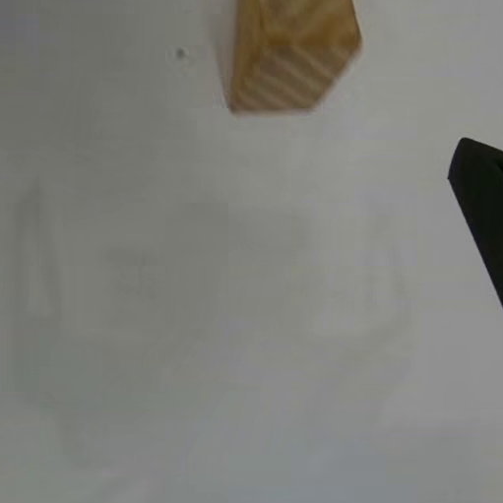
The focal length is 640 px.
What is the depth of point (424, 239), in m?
0.21
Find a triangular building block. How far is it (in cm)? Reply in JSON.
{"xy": [292, 20], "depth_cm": 15.8}
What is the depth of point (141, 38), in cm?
17.0
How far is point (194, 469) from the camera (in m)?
0.24
